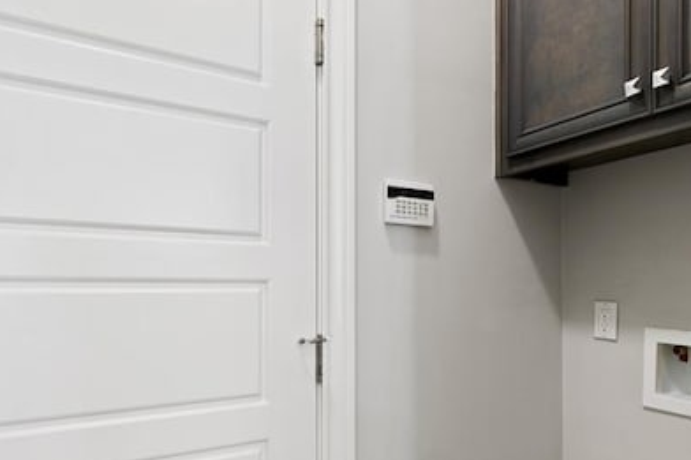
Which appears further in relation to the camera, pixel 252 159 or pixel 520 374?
pixel 520 374

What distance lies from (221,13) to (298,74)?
0.74 feet

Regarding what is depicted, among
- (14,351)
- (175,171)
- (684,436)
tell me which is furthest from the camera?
(684,436)

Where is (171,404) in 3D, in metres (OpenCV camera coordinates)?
(-0.39, 0.40, 1.14)

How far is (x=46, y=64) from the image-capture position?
107cm

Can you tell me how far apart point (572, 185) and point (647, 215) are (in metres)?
0.27

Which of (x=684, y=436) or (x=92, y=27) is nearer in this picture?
(x=92, y=27)

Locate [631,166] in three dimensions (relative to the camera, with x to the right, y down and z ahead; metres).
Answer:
(0.87, -0.19, 1.64)

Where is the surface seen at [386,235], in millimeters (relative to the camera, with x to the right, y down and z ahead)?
(112, 19, 1435)

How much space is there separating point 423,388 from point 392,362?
14cm

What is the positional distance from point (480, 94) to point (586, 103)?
344 mm

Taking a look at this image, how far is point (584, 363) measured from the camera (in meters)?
1.71

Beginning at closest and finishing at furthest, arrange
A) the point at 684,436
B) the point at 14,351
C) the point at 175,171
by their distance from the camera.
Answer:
the point at 14,351 → the point at 175,171 → the point at 684,436

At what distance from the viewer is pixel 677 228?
1.51 meters

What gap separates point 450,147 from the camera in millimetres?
1573

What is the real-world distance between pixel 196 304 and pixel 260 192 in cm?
31

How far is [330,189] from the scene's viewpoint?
1357 mm

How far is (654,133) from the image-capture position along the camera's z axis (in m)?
1.25

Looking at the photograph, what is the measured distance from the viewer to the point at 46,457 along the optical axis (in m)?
1.00

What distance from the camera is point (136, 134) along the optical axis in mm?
1146

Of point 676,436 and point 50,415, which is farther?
point 676,436

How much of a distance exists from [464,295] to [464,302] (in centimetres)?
2

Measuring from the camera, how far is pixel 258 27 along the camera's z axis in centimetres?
133
